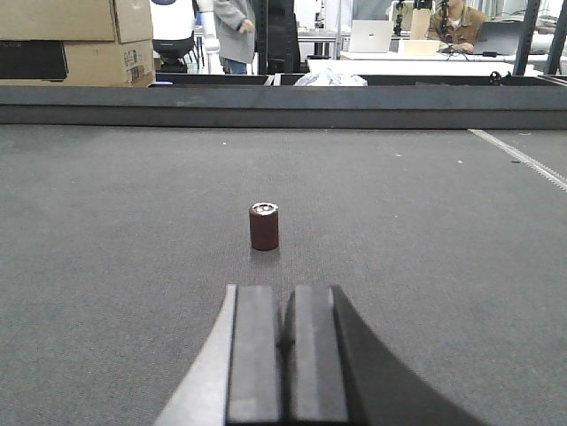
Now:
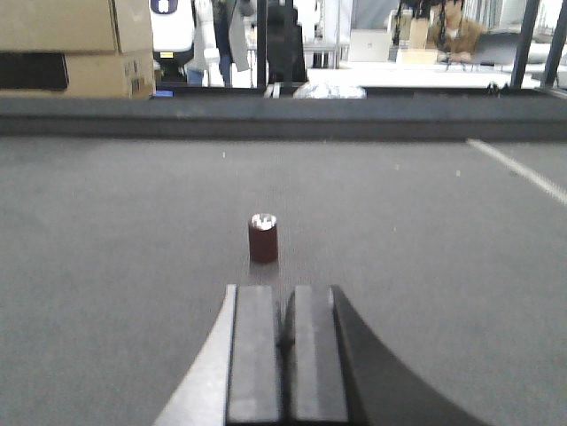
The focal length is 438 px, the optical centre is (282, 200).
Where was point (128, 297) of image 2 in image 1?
[129, 283]
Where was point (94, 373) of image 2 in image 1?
[95, 357]
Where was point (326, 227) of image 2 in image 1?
[327, 215]
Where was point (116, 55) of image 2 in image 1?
[115, 44]
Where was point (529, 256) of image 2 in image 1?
[530, 243]
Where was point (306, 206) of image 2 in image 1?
[307, 194]
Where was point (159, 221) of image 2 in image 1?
[160, 209]
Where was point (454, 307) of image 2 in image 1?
[456, 293]
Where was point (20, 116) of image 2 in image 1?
[20, 105]
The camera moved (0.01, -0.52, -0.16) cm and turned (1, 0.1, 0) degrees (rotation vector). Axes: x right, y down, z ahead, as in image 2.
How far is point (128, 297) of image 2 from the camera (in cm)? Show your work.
Match in image 1: (129, 283)
Lens distortion: small
Corrected for the turn = (129, 283) rotated by (-1, -0.1, 0) degrees = (128, 291)
Shift in y = 291 - 297 = -6 px, too small to triangulate
Depth ≈ 38.6 cm
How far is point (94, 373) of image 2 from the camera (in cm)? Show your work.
Match in image 1: (95, 357)
Lens distortion: small
Corrected for the turn = (95, 357) rotated by (-1, -0.1, 0) degrees = (93, 366)
Shift in y = 366 - 373 = -7 px, too small to triangulate
Depth ≈ 30.4 cm
